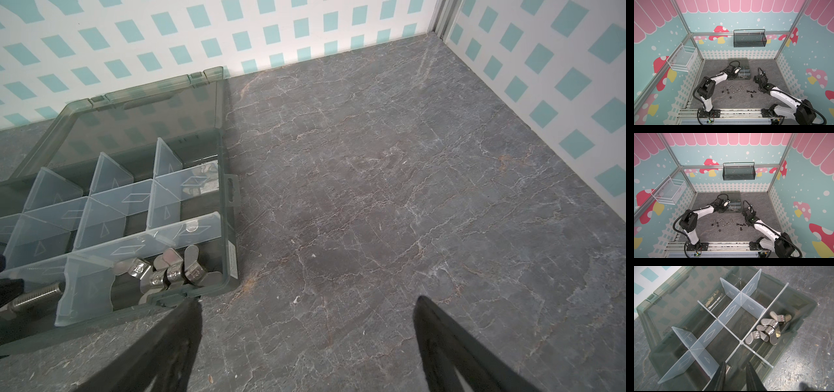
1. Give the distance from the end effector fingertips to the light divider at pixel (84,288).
25.4 centimeters
